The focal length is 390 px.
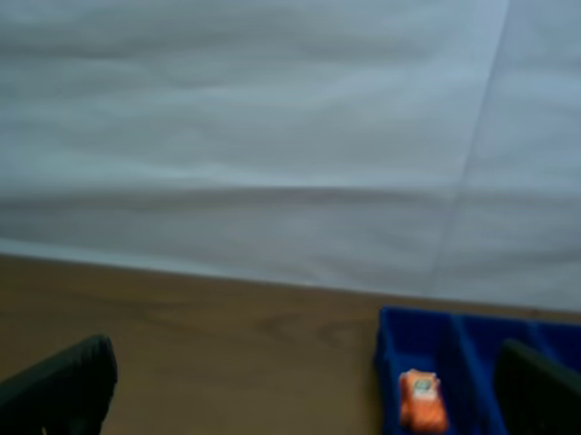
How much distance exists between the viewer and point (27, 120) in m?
0.593

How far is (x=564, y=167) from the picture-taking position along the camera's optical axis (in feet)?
1.863

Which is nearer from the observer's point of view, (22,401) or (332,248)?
(22,401)

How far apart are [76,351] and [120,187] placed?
59.0 centimetres

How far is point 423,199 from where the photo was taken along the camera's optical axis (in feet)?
1.976

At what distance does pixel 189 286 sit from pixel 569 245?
624 millimetres

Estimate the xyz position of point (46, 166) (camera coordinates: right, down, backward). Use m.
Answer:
(-0.383, -0.081, -0.620)

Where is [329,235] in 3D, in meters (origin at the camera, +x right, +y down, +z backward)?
(0.065, 0.029, -0.639)

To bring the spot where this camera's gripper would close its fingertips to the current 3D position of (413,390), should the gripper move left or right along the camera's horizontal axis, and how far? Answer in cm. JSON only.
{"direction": "right", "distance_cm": 14.5}

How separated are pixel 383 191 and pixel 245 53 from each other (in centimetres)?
28.2

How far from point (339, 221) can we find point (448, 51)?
11.26 inches

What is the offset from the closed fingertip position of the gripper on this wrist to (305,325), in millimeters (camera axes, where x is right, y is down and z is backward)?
(22, 131, -506)

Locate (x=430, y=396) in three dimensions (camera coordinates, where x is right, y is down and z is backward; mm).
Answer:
(164, 211, -455)

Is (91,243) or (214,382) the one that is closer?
(214,382)

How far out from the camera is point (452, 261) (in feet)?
2.124

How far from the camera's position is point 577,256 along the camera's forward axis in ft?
2.067

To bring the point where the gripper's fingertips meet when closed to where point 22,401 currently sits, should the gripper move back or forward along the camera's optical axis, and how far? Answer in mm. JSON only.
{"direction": "back", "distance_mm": 25}

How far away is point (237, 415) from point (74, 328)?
0.273 metres

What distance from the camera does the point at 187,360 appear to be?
1.719 feet

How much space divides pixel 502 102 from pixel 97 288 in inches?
26.41

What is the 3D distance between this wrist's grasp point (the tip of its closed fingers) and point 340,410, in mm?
437

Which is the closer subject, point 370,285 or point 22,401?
point 22,401

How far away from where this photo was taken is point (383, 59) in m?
0.523

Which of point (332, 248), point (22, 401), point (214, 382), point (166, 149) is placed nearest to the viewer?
point (22, 401)

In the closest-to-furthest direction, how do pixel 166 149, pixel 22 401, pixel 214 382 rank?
pixel 22 401, pixel 214 382, pixel 166 149

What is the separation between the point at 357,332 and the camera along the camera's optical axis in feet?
1.967

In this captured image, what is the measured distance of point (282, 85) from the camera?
54.5 cm
